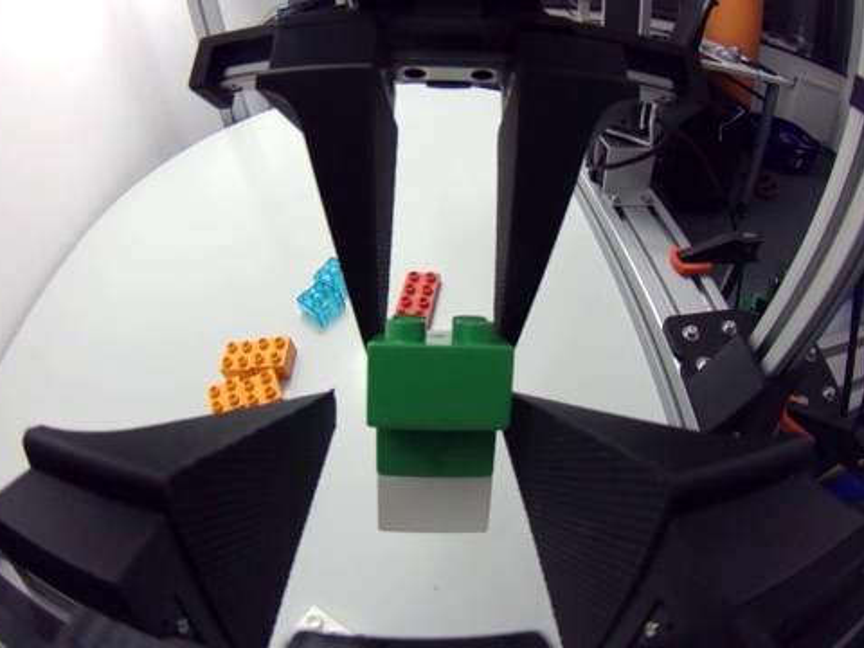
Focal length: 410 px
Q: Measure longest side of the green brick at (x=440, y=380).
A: ~32 millimetres
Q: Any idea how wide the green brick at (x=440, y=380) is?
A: ~20 millimetres
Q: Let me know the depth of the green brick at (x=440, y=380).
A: ~88 millimetres
